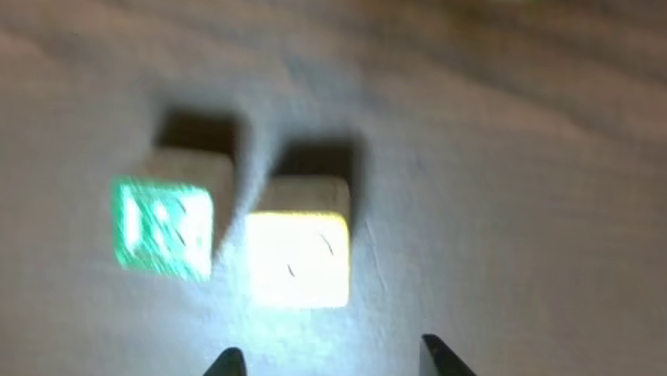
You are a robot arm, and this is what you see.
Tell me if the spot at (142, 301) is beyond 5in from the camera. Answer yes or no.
Yes
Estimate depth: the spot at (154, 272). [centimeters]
Approximately 18.7cm
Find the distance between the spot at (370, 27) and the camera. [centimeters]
Approximately 15.2cm
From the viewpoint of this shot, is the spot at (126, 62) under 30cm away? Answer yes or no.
Yes
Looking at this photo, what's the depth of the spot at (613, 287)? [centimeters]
Approximately 18.2cm
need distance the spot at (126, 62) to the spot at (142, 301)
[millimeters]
Approximately 93mm
